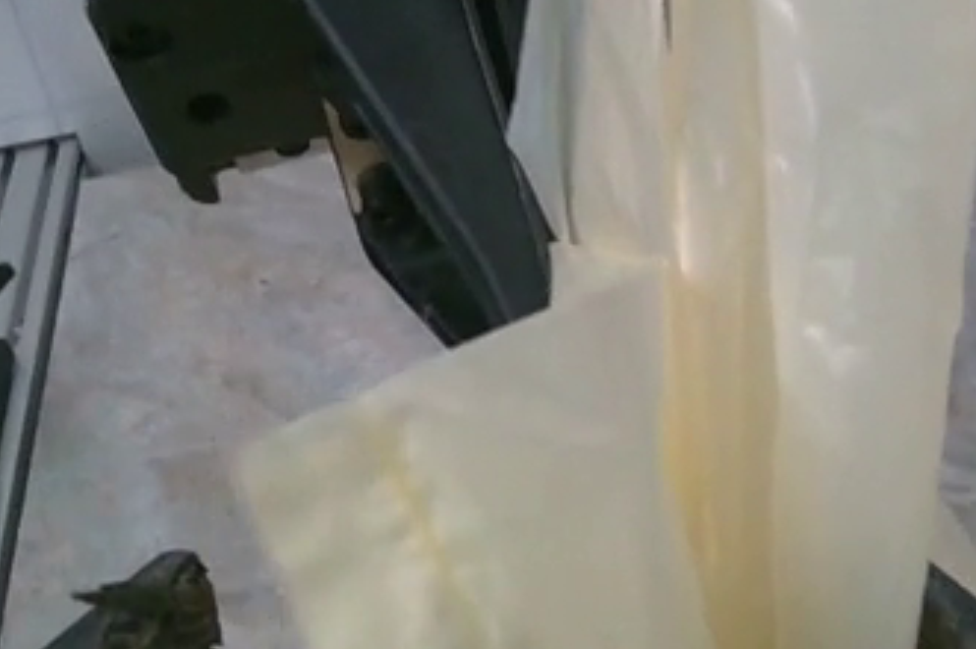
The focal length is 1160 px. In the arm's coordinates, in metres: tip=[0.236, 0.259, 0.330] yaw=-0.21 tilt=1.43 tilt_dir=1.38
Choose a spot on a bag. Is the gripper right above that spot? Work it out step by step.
Bag: pixel (794, 69)
Going straight down, the gripper lands: below the picture
Offset right in the picture ≈ 0.023 m
Offset up in the picture ≈ 0.017 m
Picture right, in the arm's axes = (cos(yaw), sin(yaw)) = (cos(-0.21), sin(-0.21)) = (0.978, -0.208)
Picture up, in the arm's axes = (-sin(yaw), cos(yaw)) = (0.208, 0.978)
Move = offset right * picture right + offset up * picture up = 0.023 * (0.978, -0.208) + 0.017 * (0.208, 0.978) = (0.026, 0.012) m
New position = tip + move = (0.236, 0.259) + (0.026, 0.012) = (0.262, 0.271) m
Length of the move = sqrt(0.026^2 + 0.012^2) = 0.029 m
Lined up (within 0.02 m)? 0.029 >= 0.02, so no
